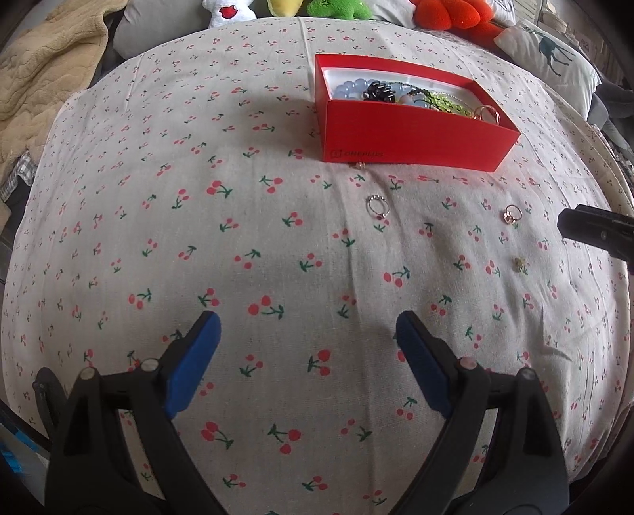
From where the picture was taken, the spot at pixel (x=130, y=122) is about 22.5 cm away.
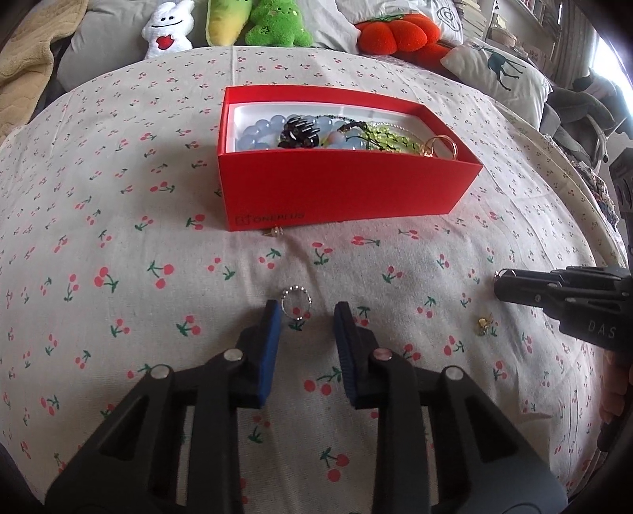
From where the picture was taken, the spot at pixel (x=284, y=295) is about 12.1 cm away.
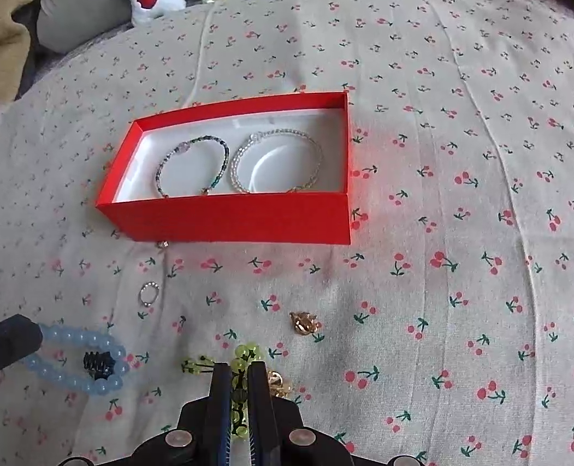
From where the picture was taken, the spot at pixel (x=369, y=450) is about 14.9 cm away.
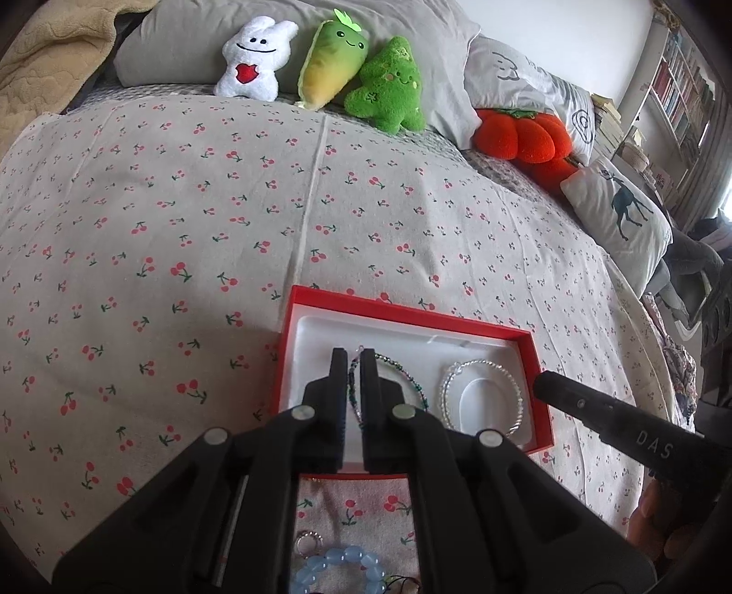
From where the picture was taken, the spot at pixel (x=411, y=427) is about 6.9 cm away.
